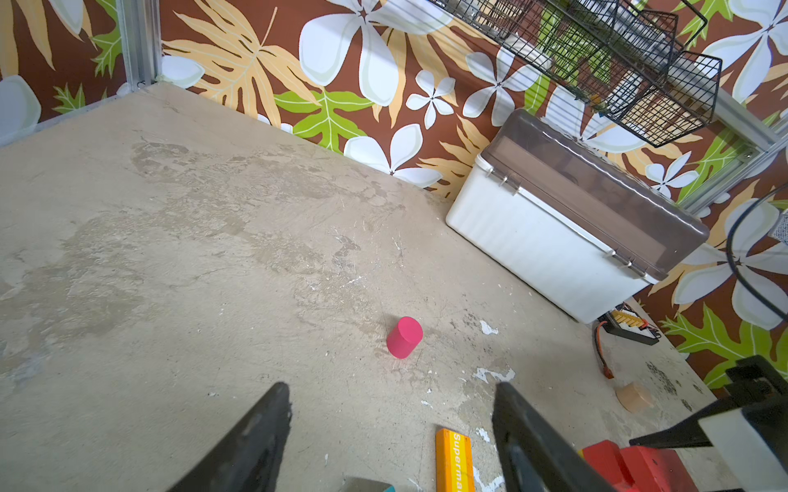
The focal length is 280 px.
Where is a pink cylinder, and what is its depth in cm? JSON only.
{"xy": [406, 335], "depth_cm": 28.3}
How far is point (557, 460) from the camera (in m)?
0.063
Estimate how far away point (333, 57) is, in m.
0.499
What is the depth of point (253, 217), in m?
0.346
